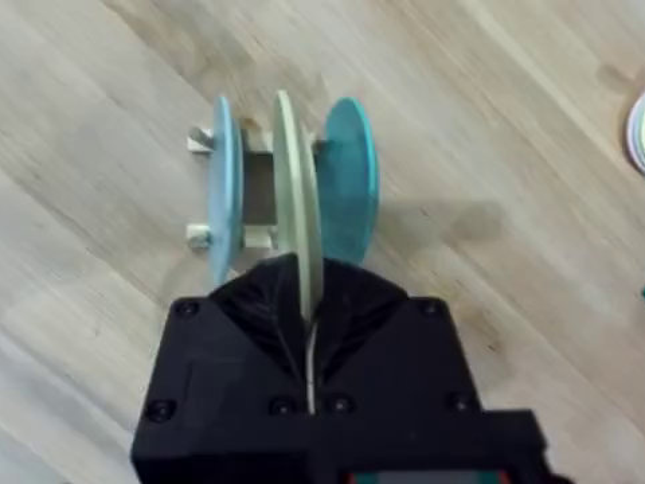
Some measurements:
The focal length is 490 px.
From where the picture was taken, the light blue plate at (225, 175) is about 0.244 m away.
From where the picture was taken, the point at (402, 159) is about 0.374 m away.
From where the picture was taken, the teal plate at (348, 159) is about 0.291 m away.
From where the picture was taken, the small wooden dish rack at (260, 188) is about 0.363 m away.
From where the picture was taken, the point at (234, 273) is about 0.367 m away.
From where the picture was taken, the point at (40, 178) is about 0.345 m away.
